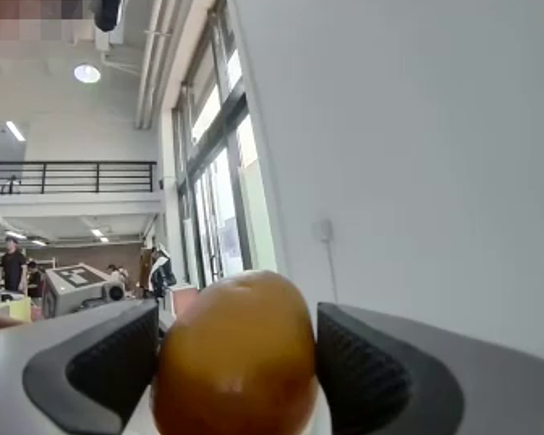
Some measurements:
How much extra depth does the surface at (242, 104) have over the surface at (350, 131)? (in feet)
Approximately 4.1 feet.
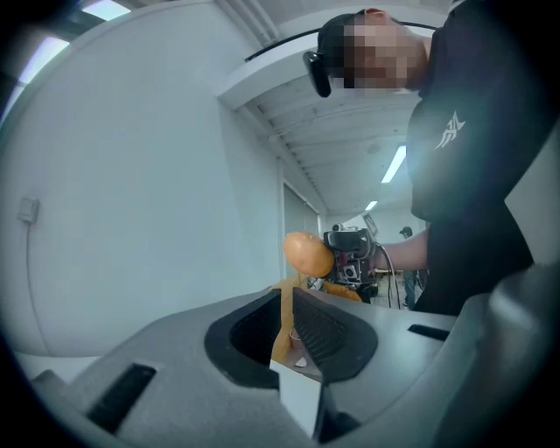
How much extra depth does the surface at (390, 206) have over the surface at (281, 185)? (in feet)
Approximately 6.5 feet.
